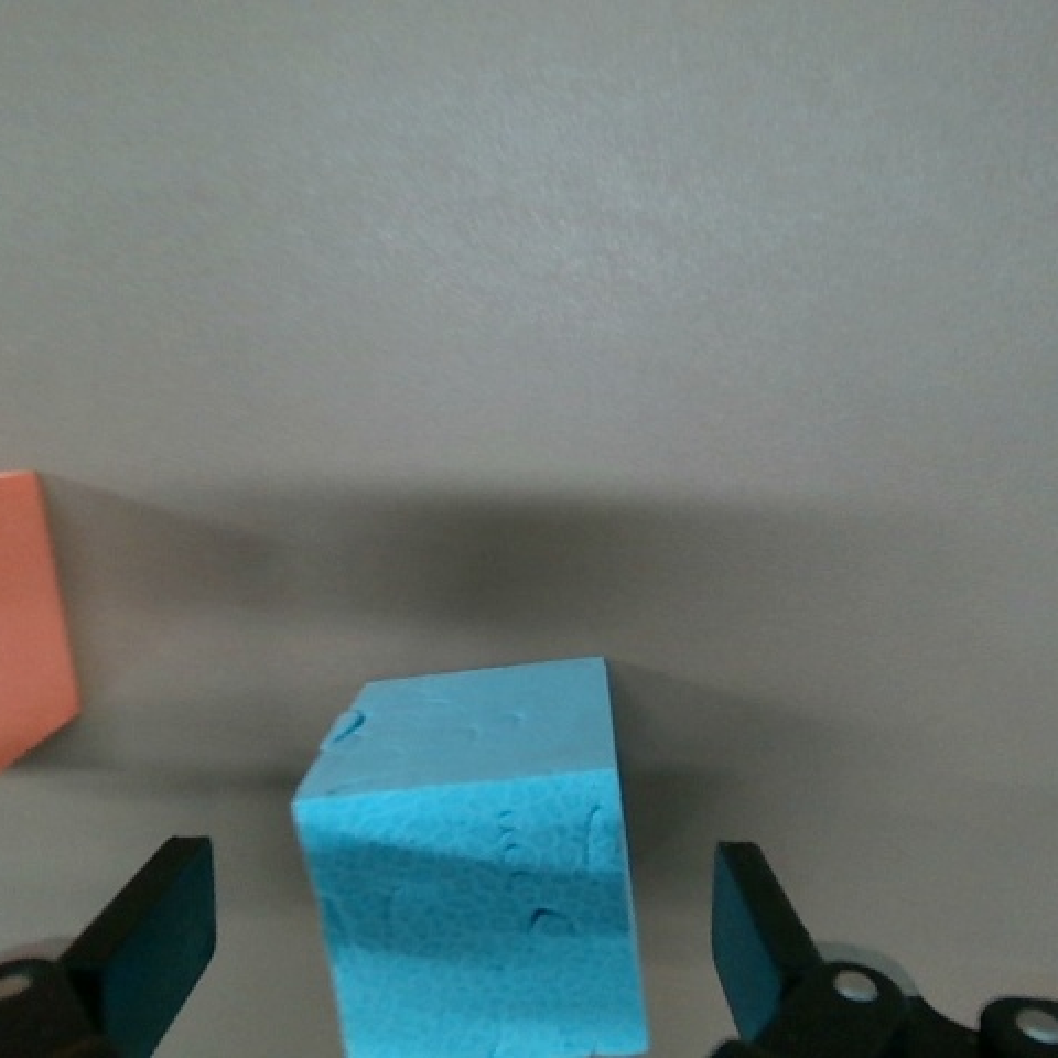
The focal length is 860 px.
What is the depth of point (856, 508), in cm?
19.7
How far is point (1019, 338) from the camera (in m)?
0.189
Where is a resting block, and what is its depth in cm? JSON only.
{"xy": [457, 805], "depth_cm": 14.6}
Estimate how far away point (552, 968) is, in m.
0.149
